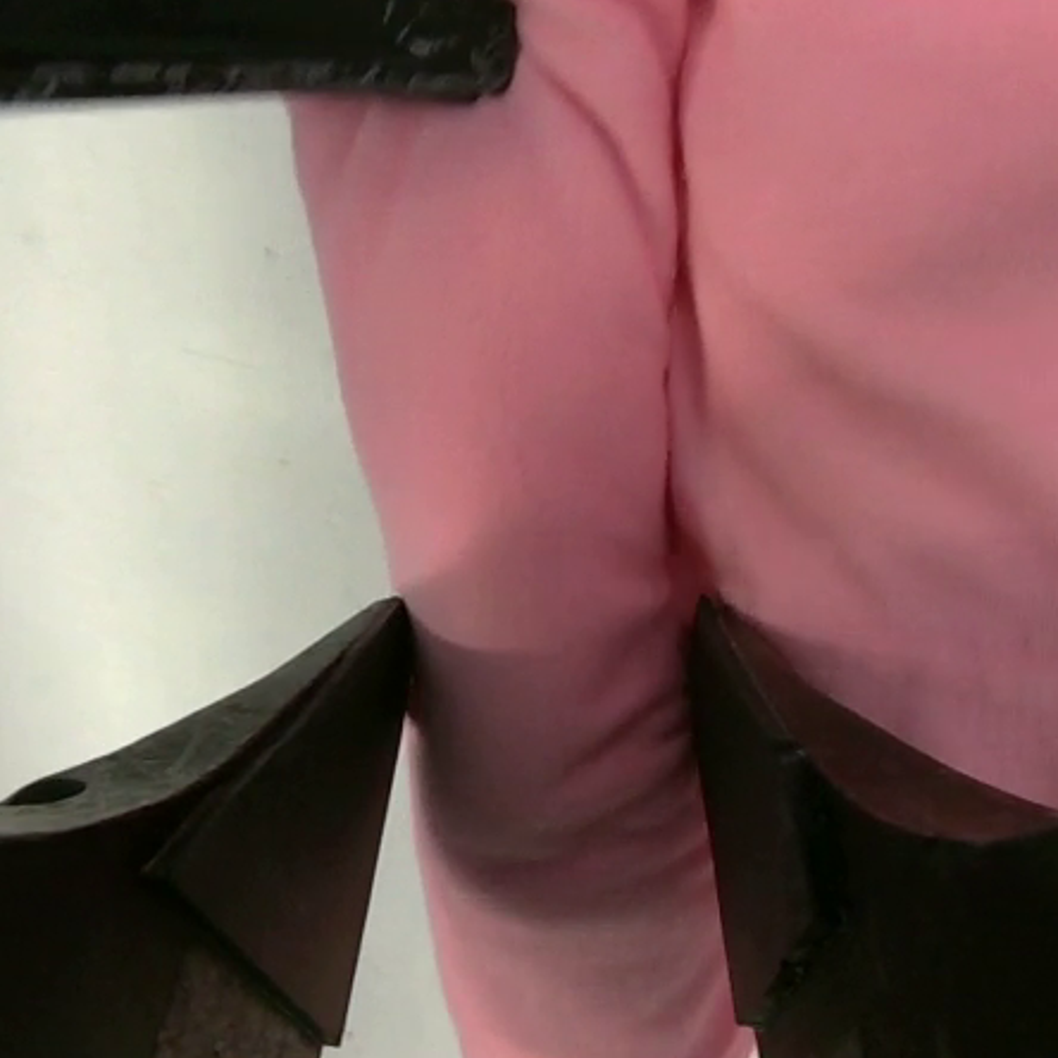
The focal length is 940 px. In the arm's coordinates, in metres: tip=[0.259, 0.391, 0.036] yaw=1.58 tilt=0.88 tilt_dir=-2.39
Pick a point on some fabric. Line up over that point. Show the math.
Fabric: pixel (861, 291)
Going straight down, the gripper lands at: (548, 628)
Error right in the image ≈ 0.045 m
Error up in the image ≈ 0.053 m
Image right, in the arm's axes = (cos(yaw), sin(yaw)) = (cos(1.58), sin(1.58)) = (-0.009, 1.000)
Image up, in the arm's axes = (-sin(yaw), cos(yaw)) = (-1.000, -0.009)
Move = error right × image right + error up × image up = 0.045 × (-0.009, 1.000) + 0.053 × (-1.000, -0.009) = (-0.053, 0.045) m
Goal = tip + move = (0.259, 0.391) + (-0.053, 0.045) = (0.206, 0.436) m
Length of the move = √((-0.053)² + 0.045²) = 0.070 m
Lined up to begin with (within 0.02 m)? 0.070 ≥ 0.02, so no
